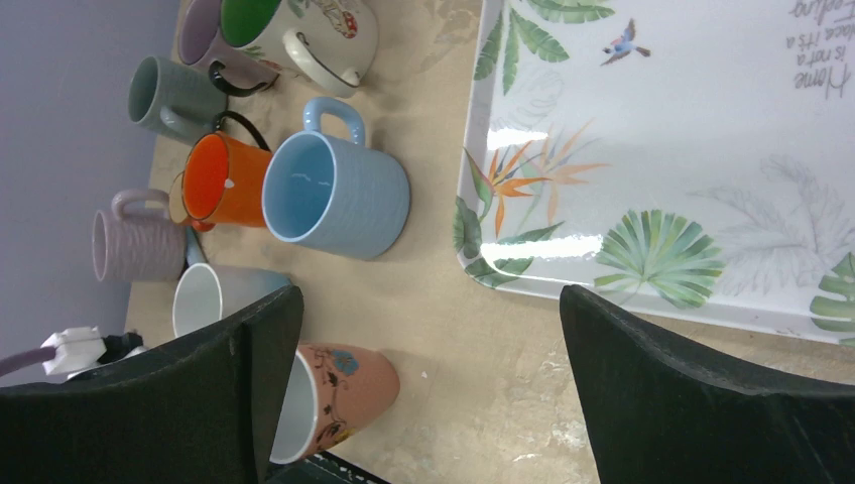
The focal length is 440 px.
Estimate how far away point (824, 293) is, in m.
0.22
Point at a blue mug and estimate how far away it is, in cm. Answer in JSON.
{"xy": [337, 186], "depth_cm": 32.2}
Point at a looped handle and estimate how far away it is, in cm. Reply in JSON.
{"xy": [322, 105], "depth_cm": 36.9}
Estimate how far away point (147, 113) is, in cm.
52.2
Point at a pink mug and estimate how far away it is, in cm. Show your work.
Pixel: (137, 239)
Endpoints: (93, 235), (186, 235)
Size in pixels = 186 - 93 = 93 px
Real size ≈ 12.2 cm
Depth = focal length * real size / size in pixels = 440 * 12.2 / 93 = 57.7 cm
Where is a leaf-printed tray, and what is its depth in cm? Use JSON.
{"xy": [657, 189], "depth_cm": 27.2}
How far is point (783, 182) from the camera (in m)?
0.24
